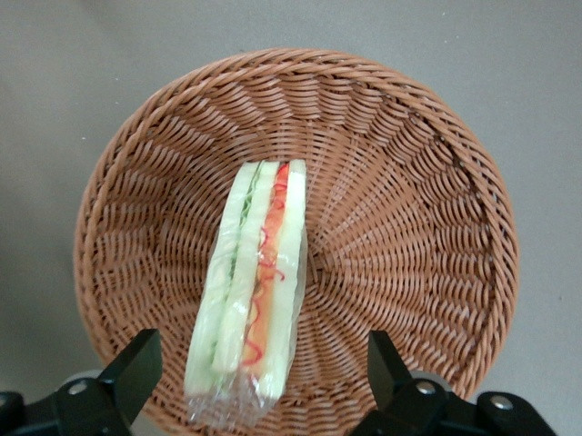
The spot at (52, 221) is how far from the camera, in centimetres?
28.5 centimetres
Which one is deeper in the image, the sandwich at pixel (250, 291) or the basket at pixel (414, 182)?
the basket
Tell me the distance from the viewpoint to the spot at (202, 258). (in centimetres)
27.3 centimetres
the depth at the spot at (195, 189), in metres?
0.267 metres
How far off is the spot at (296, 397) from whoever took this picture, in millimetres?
287 millimetres
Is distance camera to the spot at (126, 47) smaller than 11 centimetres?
no
